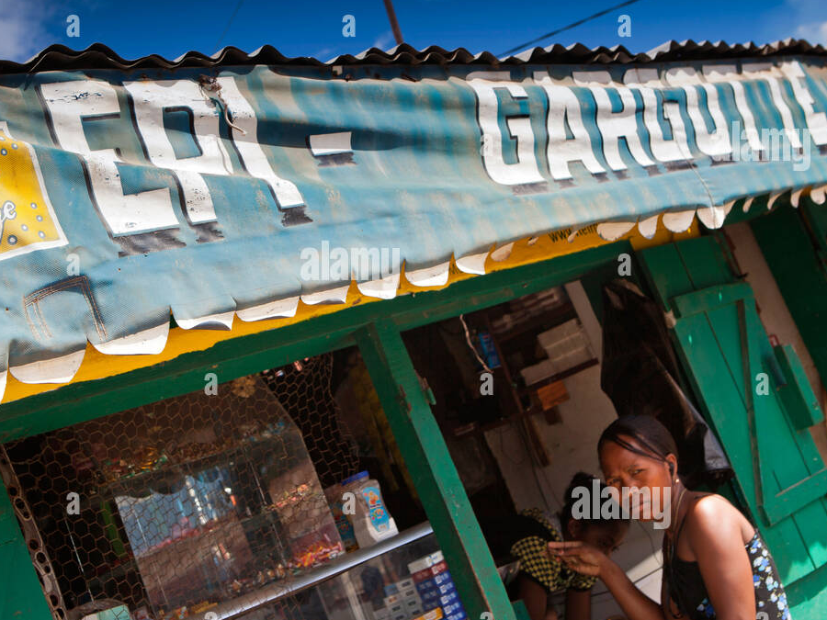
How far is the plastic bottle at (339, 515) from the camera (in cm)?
382.6
